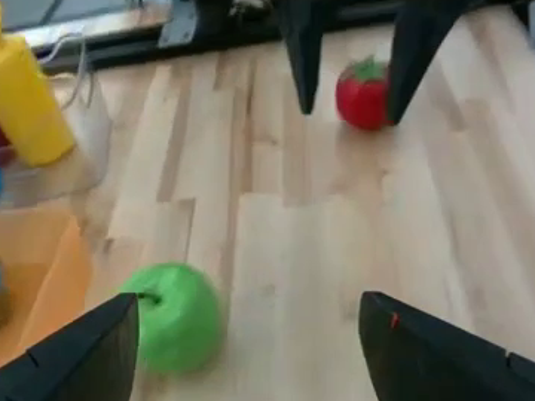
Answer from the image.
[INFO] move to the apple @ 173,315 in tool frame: left by 3.4 cm, then down by 11.1 cm, then forward by 18.5 cm
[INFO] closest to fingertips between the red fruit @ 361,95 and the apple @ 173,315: the apple
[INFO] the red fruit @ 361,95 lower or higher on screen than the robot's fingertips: higher
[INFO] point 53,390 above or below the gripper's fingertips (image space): below
